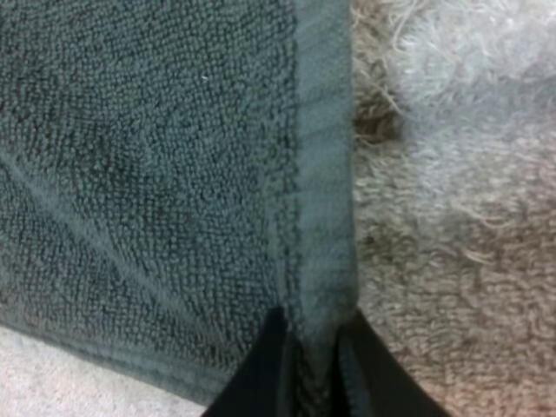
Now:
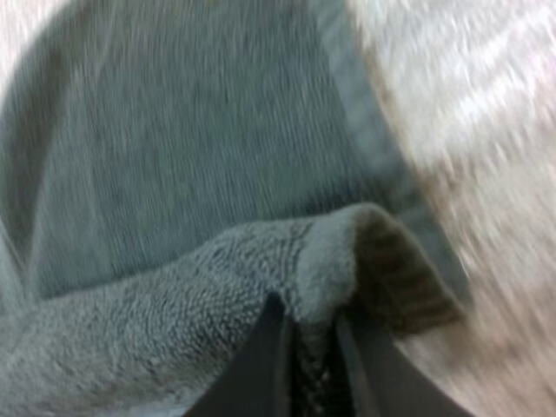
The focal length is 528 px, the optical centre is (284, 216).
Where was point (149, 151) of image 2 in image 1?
out of view
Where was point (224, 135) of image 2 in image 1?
out of view
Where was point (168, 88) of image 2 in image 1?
out of view
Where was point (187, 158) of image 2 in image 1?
out of view
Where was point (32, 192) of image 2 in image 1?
out of view
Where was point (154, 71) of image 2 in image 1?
out of view
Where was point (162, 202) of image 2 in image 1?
out of view
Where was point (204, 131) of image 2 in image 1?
out of view
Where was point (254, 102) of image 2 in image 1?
out of view
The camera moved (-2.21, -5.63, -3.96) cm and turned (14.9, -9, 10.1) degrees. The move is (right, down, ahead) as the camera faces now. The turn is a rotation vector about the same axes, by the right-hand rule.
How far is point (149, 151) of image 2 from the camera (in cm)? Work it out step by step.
Same point in image 1: out of view, so can't triangulate
Estimated depth ≈ 16.3 cm
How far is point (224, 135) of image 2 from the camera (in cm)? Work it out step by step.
Same point in image 1: out of view, so can't triangulate
Estimated depth ≈ 14.8 cm
